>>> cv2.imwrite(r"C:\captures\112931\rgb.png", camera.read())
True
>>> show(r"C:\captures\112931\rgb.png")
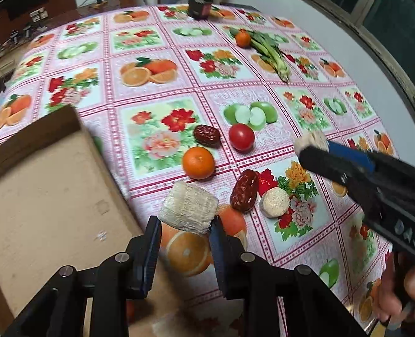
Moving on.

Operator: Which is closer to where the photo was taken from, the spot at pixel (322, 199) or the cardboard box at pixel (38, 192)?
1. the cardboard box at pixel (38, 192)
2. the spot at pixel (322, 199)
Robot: 1
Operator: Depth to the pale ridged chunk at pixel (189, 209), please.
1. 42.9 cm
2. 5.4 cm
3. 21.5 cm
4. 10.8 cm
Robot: 4
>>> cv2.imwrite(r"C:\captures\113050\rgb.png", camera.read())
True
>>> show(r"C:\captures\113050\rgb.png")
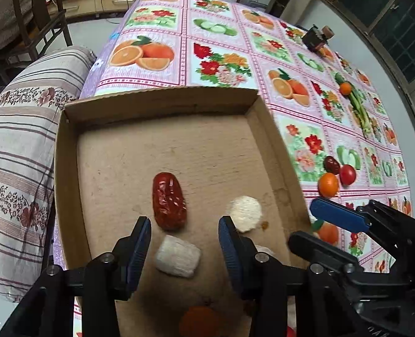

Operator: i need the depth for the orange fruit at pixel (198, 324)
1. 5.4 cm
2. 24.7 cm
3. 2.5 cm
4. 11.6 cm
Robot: 4
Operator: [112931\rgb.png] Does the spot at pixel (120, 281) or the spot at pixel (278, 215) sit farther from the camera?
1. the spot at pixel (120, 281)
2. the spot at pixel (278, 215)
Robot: 2
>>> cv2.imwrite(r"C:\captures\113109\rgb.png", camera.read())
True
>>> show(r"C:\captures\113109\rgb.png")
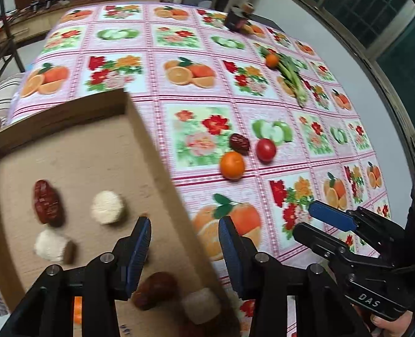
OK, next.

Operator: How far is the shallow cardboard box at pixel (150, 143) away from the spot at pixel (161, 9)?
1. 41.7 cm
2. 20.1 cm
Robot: 1
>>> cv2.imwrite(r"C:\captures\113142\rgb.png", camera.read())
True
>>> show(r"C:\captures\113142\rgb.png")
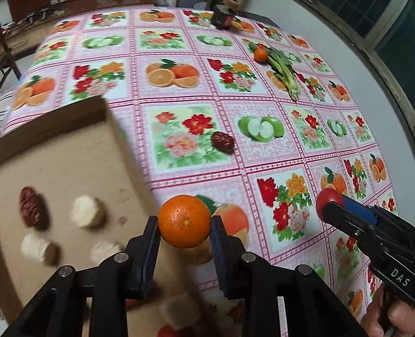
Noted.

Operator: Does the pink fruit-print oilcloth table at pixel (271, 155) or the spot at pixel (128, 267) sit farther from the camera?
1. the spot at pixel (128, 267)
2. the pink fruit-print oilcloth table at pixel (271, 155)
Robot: 2
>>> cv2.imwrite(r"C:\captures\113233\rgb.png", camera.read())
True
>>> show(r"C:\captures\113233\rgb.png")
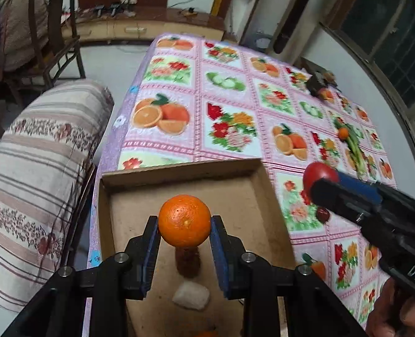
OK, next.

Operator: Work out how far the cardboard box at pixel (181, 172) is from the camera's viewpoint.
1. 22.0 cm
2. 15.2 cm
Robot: 1
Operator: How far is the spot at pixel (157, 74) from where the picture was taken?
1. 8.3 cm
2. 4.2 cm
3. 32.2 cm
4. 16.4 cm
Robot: 3
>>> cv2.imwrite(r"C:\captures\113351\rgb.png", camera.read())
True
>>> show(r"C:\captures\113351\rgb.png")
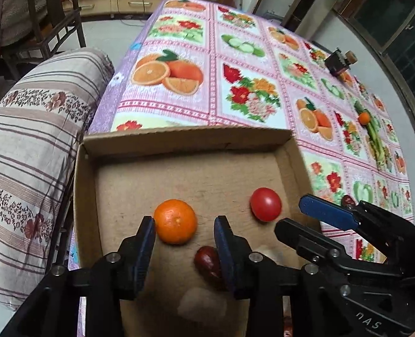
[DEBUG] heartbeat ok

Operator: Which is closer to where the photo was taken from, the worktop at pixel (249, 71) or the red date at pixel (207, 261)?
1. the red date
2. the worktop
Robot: 1
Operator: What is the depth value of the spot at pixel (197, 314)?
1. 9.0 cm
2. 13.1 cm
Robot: 2
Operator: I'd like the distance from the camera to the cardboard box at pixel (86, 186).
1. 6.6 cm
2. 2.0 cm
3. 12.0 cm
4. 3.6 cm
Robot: 3
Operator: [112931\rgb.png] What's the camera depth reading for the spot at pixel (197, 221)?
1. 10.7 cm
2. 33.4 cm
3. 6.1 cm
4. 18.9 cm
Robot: 1
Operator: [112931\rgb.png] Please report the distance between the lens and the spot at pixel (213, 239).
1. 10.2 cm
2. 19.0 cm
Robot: 1
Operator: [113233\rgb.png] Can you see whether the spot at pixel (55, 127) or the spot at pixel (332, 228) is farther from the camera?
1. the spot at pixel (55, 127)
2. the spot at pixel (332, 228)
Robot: 1
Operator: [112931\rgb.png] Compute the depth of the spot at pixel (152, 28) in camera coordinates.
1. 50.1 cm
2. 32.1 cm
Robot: 2
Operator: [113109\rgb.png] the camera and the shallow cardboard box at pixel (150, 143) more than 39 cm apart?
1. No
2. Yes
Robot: 1
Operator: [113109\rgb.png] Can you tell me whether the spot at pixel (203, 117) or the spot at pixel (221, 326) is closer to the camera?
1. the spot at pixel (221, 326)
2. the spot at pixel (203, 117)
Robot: 1
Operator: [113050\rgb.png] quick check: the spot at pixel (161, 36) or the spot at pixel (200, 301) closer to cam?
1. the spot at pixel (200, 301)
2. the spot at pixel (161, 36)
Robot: 1
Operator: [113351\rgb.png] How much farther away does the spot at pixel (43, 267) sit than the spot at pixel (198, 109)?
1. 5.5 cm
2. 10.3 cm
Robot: 1
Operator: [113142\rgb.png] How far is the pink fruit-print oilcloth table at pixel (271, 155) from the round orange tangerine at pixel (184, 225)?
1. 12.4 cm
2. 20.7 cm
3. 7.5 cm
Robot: 2
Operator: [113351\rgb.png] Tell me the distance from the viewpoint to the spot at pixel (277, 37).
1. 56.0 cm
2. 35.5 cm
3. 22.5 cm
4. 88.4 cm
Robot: 2
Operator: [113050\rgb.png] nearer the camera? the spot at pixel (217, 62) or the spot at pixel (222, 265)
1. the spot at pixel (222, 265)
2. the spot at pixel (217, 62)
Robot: 1
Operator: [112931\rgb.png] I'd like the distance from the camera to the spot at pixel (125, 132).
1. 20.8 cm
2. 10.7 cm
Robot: 1
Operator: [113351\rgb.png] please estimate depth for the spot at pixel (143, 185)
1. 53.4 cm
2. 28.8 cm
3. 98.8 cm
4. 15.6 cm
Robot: 4
